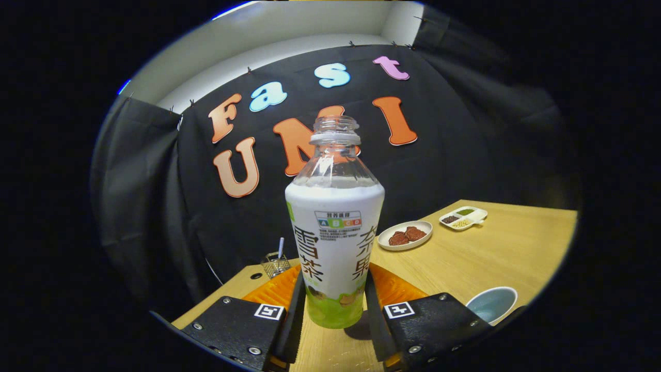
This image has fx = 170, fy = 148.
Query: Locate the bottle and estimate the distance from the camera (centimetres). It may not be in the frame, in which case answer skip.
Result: 334,227, 8 cm
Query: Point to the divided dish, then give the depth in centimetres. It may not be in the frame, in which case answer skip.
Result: 463,217, 46 cm
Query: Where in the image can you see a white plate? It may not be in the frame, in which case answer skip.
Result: 405,235
